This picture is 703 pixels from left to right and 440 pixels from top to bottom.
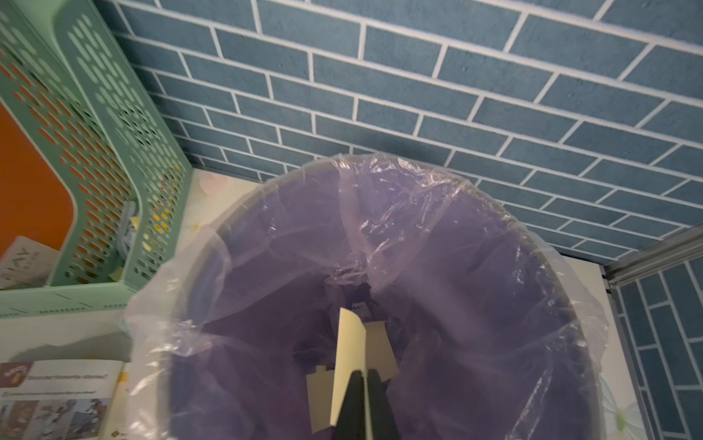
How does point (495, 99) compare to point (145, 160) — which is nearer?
point (495, 99)

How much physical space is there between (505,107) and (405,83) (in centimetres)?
12.8

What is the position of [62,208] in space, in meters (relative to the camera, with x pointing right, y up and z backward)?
(-0.403, 0.014, -0.370)

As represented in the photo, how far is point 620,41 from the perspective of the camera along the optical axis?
0.835 feet

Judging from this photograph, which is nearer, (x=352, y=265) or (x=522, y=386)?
(x=522, y=386)

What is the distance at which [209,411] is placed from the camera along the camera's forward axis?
144mm

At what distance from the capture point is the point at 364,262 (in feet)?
0.98

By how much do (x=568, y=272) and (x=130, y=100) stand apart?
1.709 ft

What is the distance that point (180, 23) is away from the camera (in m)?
0.33

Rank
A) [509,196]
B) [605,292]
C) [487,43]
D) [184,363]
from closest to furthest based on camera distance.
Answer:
[184,363] < [487,43] < [509,196] < [605,292]

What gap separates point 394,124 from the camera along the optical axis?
0.38m

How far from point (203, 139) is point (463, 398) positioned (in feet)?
1.76

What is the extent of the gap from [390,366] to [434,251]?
6.40 inches

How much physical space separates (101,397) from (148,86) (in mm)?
420

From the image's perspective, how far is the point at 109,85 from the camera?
13.05 inches

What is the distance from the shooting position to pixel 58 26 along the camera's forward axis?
274 mm

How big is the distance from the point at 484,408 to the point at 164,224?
1.608 feet

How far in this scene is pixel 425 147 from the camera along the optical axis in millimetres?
401

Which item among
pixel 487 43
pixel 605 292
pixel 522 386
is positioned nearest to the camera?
pixel 522 386

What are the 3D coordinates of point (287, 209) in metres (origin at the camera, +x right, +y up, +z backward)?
(-0.050, 0.007, -0.208)

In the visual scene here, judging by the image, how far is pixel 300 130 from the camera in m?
0.43

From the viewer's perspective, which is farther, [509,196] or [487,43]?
[509,196]

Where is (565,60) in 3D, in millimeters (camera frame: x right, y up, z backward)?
(227, 157, -276)
